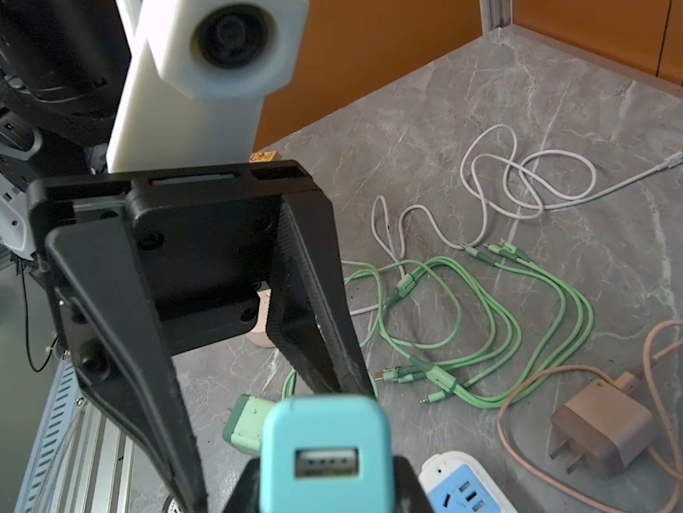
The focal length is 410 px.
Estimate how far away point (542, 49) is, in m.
0.644
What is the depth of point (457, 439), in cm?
31.6
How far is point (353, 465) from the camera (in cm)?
7.7
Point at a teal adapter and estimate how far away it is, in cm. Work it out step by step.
Position in the image: (325, 462)
Opposite edges: (259, 507), (393, 507)
Span in pixels = 393 - 259 = 134 px
Physical span ~ 2.4 cm
Distance from the camera = focal length * physical span / span in pixels = 410 * 2.4 / 134 = 7.3 cm
